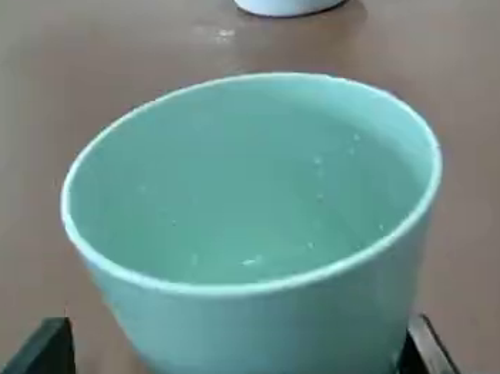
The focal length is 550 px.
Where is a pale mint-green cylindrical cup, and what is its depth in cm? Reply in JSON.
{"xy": [245, 216], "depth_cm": 15.6}
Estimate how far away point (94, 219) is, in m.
0.12
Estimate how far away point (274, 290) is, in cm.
8.5
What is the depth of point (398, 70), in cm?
32.7
